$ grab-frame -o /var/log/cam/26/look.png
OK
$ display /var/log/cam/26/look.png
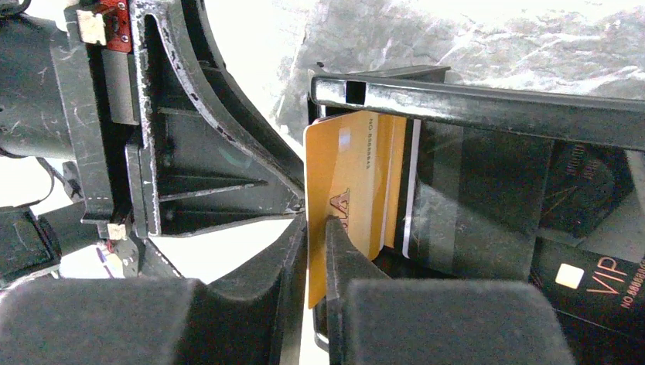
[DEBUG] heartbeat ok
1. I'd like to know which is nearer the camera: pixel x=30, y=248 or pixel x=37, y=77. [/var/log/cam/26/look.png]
pixel x=37, y=77
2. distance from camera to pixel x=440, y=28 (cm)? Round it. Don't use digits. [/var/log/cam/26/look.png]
fifteen centimetres
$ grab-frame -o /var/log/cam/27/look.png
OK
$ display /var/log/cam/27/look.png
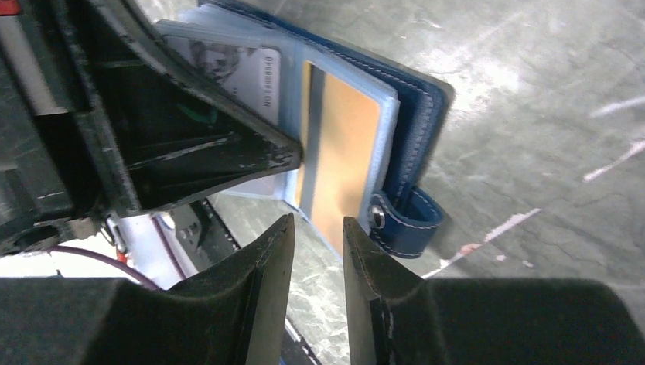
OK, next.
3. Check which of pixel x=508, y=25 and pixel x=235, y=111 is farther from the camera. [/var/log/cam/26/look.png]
pixel x=235, y=111
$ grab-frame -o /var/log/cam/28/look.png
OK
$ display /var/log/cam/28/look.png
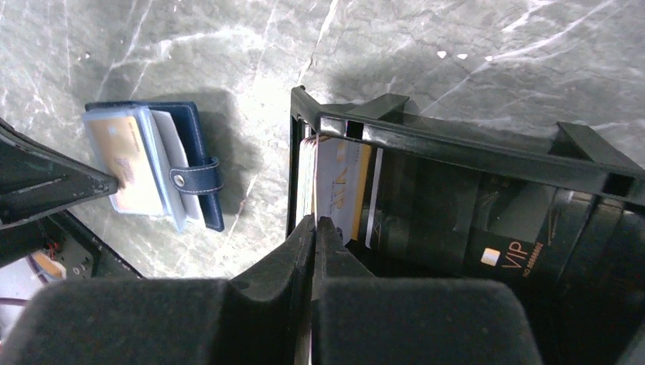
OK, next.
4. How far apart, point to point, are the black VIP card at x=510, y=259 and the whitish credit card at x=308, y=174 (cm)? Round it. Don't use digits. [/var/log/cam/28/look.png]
fourteen centimetres
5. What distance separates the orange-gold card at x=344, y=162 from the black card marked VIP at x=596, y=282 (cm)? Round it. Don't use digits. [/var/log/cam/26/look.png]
twelve centimetres
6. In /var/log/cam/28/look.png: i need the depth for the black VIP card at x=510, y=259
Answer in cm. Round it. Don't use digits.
twenty centimetres
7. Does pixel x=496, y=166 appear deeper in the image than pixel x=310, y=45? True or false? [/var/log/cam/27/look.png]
false
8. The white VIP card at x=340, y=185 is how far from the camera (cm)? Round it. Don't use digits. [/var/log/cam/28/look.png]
twenty centimetres
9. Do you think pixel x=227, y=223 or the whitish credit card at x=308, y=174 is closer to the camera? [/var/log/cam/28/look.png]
the whitish credit card at x=308, y=174
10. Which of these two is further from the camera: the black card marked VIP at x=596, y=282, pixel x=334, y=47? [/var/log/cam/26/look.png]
pixel x=334, y=47
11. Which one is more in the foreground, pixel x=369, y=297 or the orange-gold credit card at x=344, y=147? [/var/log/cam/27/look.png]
pixel x=369, y=297
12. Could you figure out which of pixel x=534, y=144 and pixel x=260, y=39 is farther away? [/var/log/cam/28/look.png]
pixel x=260, y=39
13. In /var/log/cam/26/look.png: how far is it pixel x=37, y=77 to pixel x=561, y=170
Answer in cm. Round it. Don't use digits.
twenty-one centimetres
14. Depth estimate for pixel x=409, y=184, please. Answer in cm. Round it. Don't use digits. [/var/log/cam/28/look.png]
twenty-one centimetres
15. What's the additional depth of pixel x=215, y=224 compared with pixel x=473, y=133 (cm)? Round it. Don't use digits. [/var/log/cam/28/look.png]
eight centimetres
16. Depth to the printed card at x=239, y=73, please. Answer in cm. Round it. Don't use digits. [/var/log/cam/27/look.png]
sixteen centimetres
